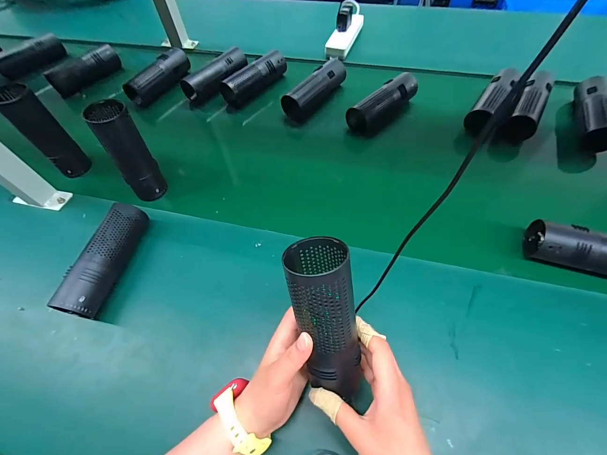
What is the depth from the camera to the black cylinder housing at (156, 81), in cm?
69.1
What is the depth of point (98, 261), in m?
0.392
